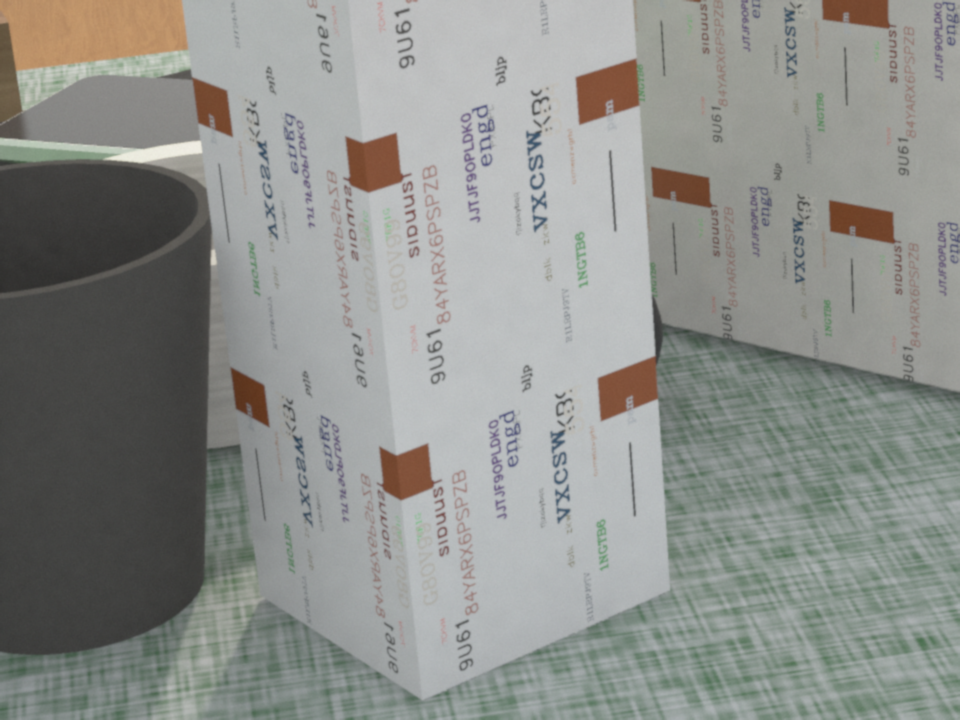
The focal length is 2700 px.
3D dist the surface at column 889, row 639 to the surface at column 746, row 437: 4.1 inches
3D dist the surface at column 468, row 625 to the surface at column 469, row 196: 3.6 inches
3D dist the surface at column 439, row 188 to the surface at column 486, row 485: 2.6 inches
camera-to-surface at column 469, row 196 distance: 20.6 inches
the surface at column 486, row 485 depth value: 21.5 inches
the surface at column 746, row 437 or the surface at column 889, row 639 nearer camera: the surface at column 889, row 639
